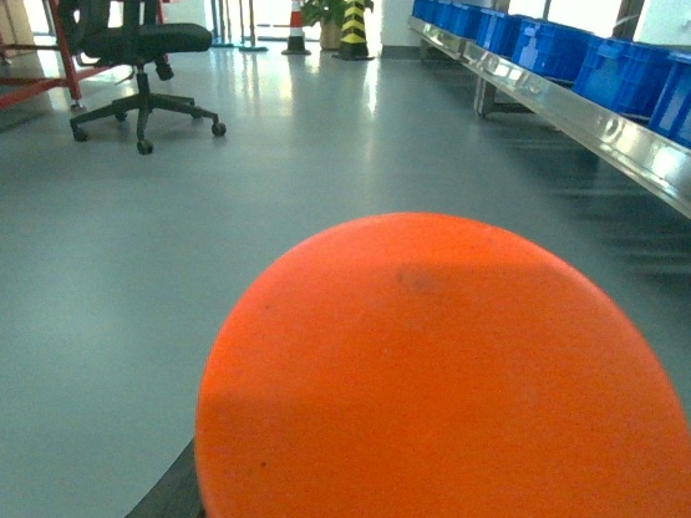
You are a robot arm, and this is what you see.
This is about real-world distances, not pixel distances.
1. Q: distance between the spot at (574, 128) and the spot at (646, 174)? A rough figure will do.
0.36 m.
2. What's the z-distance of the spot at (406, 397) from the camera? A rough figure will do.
0.07 m.
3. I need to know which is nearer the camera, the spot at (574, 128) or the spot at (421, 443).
The spot at (421, 443).
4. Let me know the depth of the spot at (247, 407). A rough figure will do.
0.07 m.
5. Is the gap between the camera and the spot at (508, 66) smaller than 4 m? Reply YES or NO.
YES.
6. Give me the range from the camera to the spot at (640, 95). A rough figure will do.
1.23 m.
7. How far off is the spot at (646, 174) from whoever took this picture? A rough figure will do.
1.06 m.
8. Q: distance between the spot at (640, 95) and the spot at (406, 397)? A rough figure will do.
1.42 m.
